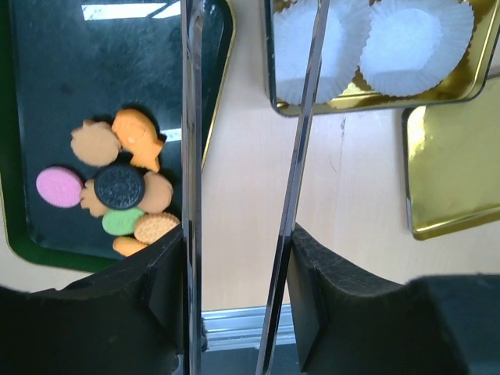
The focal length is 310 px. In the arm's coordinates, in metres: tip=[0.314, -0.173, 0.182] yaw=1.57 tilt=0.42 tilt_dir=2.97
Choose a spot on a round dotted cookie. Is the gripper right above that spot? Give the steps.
Round dotted cookie: pixel (153, 226)
Where the gripper would land: (233, 128)
Offset right in the image ≈ -0.088 m
Offset up in the image ≈ -0.096 m
Image right, in the arm's axes = (cos(yaw), sin(yaw)) = (cos(1.57), sin(1.57)) = (0.001, 1.000)
Image up, in the arm's axes = (-sin(yaw), cos(yaw)) = (-1.000, 0.001)
Move = offset right * image right + offset up * image up = -0.088 * (0.001, 1.000) + (-0.096) * (-1.000, 0.001) = (0.096, -0.088) m
New position = tip + move = (0.314, -0.173) + (0.096, -0.088) = (0.410, -0.261) m
Length of the move = sqrt(0.096^2 + (-0.088)^2) = 0.130 m
Lined up (within 0.02 m)? 0.130 >= 0.02, so no
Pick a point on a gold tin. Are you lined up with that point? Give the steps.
Gold tin: pixel (451, 141)
Where the gripper would land: (233, 128)
Offset right in the image ≈ 0.230 m
Offset up in the image ≈ -0.018 m
Image right, in the arm's axes = (cos(yaw), sin(yaw)) = (cos(1.57), sin(1.57)) = (0.001, 1.000)
Image up, in the arm's axes = (-sin(yaw), cos(yaw)) = (-1.000, 0.001)
Move = offset right * image right + offset up * image up = 0.230 * (0.001, 1.000) + (-0.018) * (-1.000, 0.001) = (0.018, 0.230) m
New position = tip + move = (0.314, -0.173) + (0.018, 0.230) = (0.332, 0.057) m
Length of the move = sqrt(0.018^2 + 0.230^2) = 0.231 m
Lined up (within 0.02 m)? 0.231 >= 0.02, so no
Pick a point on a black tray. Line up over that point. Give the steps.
Black tray: pixel (80, 68)
Where the gripper would land: (233, 128)
Offset right in the image ≈ -0.130 m
Offset up in the image ≈ 0.059 m
Image right, in the arm's axes = (cos(yaw), sin(yaw)) = (cos(1.57), sin(1.57)) = (0.001, 1.000)
Image up, in the arm's axes = (-sin(yaw), cos(yaw)) = (-1.000, 0.001)
Move = offset right * image right + offset up * image up = -0.130 * (0.001, 1.000) + 0.059 * (-1.000, 0.001) = (-0.059, -0.130) m
New position = tip + move = (0.314, -0.173) + (-0.059, -0.130) = (0.255, -0.303) m
Length of the move = sqrt((-0.059)^2 + (-0.130)^2) = 0.143 m
Lined up before the move (within 0.02 m)? 0.143 >= 0.02, so no
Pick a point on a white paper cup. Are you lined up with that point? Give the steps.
White paper cup: pixel (419, 39)
Where the gripper would land: (233, 128)
Offset right in the image ≈ 0.162 m
Offset up in the image ≈ 0.079 m
Image right, in the arm's axes = (cos(yaw), sin(yaw)) = (cos(1.57), sin(1.57)) = (0.001, 1.000)
Image up, in the arm's axes = (-sin(yaw), cos(yaw)) = (-1.000, 0.001)
Move = offset right * image right + offset up * image up = 0.162 * (0.001, 1.000) + 0.079 * (-1.000, 0.001) = (-0.079, 0.162) m
New position = tip + move = (0.314, -0.173) + (-0.079, 0.162) = (0.235, -0.011) m
Length of the move = sqrt((-0.079)^2 + 0.162^2) = 0.180 m
Lined up (within 0.02 m)? 0.180 >= 0.02, so no
